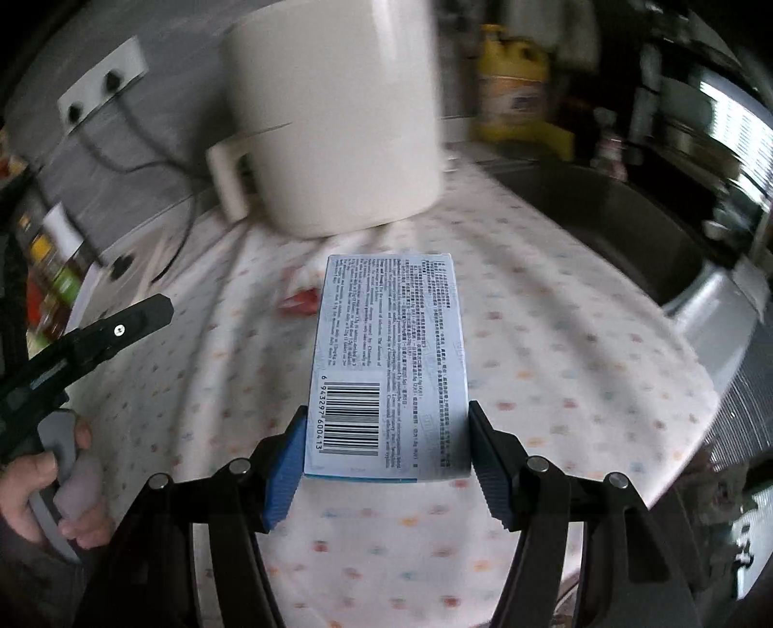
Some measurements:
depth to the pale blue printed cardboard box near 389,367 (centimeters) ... 11.5
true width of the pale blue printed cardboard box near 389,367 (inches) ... 2.4
